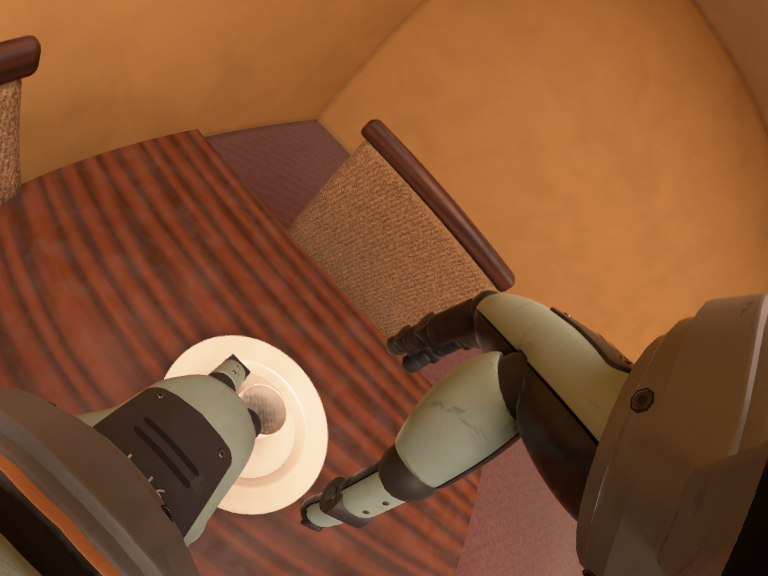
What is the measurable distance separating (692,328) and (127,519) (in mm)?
84

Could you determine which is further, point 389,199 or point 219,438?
point 389,199

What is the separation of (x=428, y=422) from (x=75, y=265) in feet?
1.72

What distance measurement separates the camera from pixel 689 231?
196.0 cm

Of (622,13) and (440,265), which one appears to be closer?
(440,265)

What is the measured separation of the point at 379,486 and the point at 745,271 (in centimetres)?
379.7

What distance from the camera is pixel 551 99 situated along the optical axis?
1995 mm

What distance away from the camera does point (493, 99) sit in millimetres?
2160

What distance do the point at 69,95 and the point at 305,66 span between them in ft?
4.95

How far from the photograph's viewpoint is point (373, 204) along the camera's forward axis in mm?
758

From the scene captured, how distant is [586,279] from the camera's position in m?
2.55

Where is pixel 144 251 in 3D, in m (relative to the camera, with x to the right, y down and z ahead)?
(-0.375, -0.057, 0.429)

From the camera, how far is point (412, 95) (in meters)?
2.36

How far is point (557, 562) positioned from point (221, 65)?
4.03 m

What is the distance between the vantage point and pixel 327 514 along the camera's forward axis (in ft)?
0.29

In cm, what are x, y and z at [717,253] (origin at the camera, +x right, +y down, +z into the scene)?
(295.2, -30.5, 189.7)

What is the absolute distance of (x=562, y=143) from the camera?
212.6 centimetres

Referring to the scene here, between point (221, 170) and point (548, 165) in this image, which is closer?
point (221, 170)

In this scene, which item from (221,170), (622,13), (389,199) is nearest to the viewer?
(221,170)

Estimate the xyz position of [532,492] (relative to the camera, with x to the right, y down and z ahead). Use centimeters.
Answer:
(114.6, 157.8, 207.2)

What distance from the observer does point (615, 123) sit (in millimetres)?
1877

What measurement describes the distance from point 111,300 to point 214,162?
392 mm

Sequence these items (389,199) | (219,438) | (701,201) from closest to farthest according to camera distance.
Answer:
(219,438) < (389,199) < (701,201)
